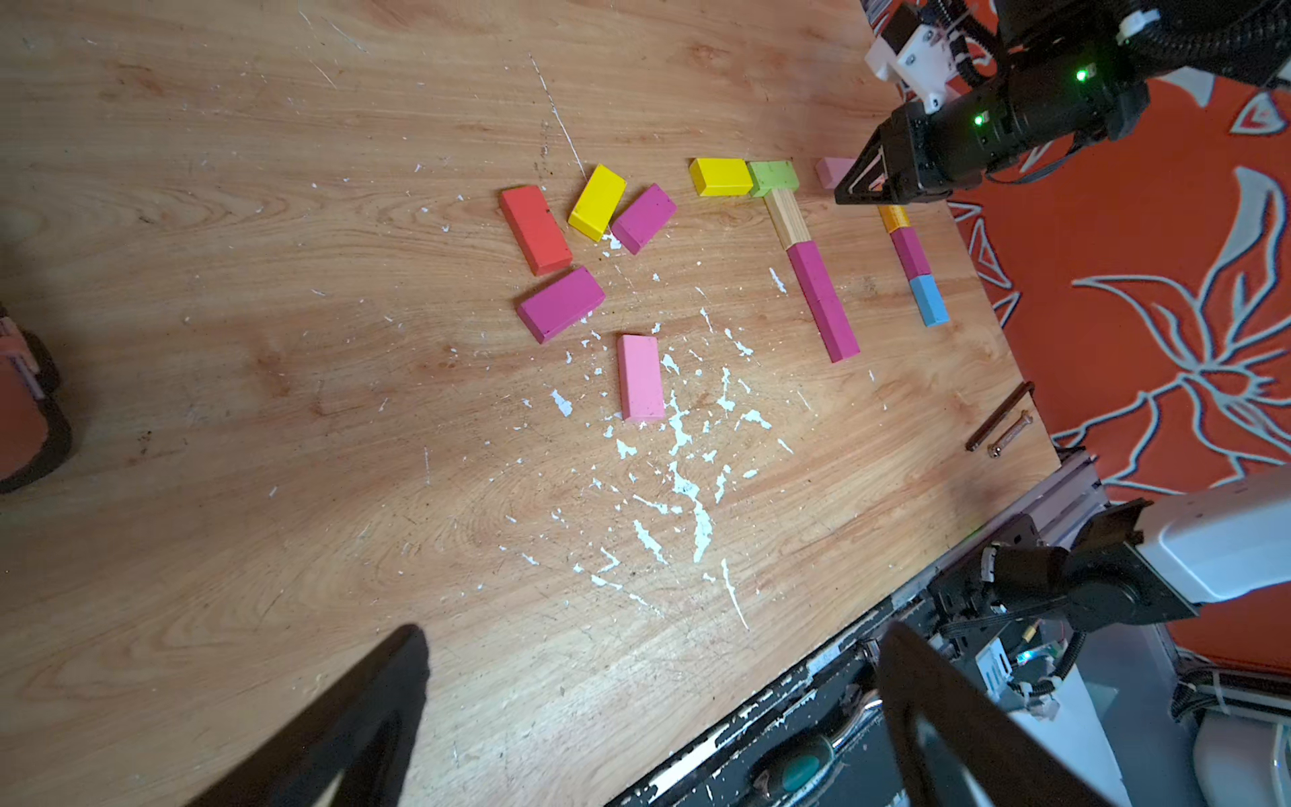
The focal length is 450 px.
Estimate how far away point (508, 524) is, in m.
0.28
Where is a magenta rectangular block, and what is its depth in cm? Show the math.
Location: (571, 298)
Edges: (528, 326), (595, 281)
Size in pixels = sqrt((595 - 528)^2 + (326 - 281)^2) = 81 px
Actual size: about 6.1 cm
Distance from the camera = focal length * actual size / size in pixels = 450 * 6.1 / 81 = 33.9 cm
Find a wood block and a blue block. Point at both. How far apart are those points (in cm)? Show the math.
Wood block: at (526, 211), depth: about 33.2 cm
Blue block: at (925, 287), depth: about 53.6 cm
Offset in the image plane: about 41.7 cm
Depth offset = 53.6 - 33.2 = 20.4 cm
Distance = sqrt(offset in the image plane^2 + depth offset^2) = sqrt(41.7^2 + 20.4^2) = 46.4 cm
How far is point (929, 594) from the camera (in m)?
0.43
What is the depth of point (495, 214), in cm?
33.6
